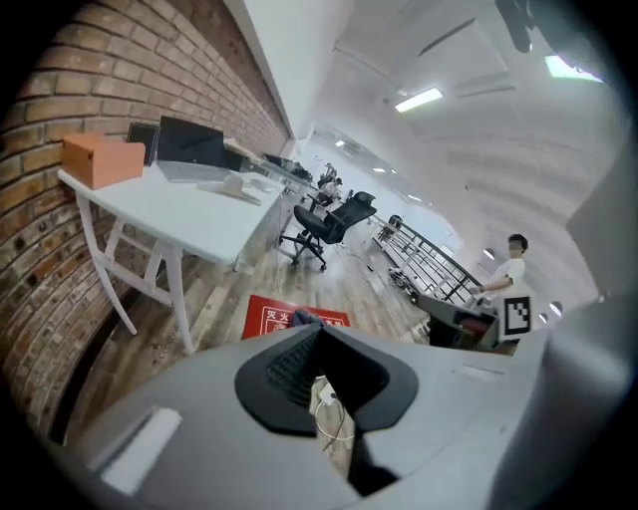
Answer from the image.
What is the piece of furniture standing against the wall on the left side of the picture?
It is a white table with folding-style legs.
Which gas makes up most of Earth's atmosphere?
Nitrogen
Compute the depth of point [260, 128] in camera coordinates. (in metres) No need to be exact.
1.38
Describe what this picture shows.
A wide-angle view from a gripper shows an indoor workspace with a brick wall, furniture, a wooden floor, a metal railing and a person on the right.
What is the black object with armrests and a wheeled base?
An office chair
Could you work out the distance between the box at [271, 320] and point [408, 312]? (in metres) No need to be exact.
2.33
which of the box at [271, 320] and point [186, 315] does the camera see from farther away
point [186, 315]
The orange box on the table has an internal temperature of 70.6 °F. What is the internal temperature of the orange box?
70.6 °F
